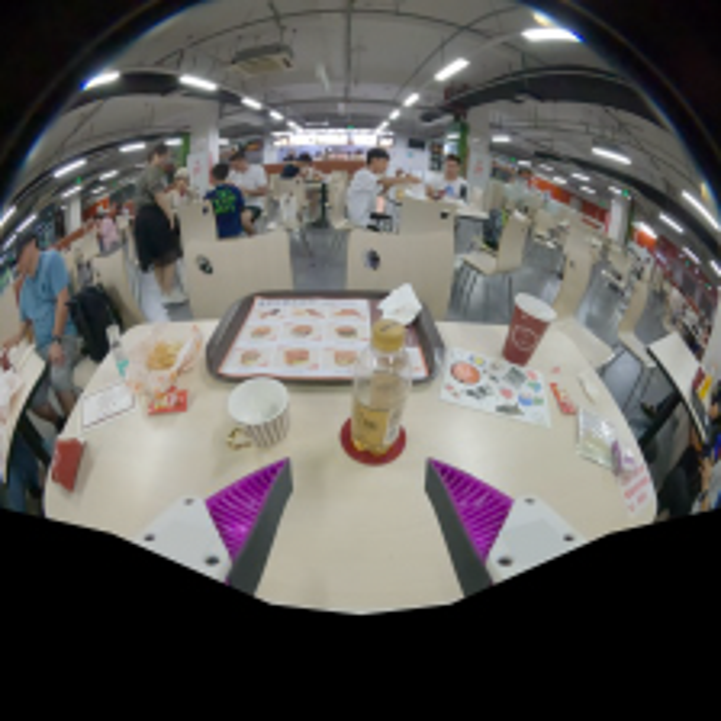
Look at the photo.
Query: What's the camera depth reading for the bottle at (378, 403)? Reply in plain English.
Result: The image puts the bottle at (378, 403) at a depth of 27.0 centimetres.
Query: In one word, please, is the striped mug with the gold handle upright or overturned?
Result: Upright
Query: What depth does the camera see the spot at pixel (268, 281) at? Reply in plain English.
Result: The spot at pixel (268, 281) lies at roughly 77.6 centimetres from the camera.
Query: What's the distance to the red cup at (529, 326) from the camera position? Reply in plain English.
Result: Measured from the camera, the red cup at (529, 326) is 44.9 centimetres away.
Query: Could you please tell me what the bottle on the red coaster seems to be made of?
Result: Clear plastic
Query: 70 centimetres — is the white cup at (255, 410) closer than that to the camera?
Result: Yes
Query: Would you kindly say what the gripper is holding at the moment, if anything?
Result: Nothing, it is empty
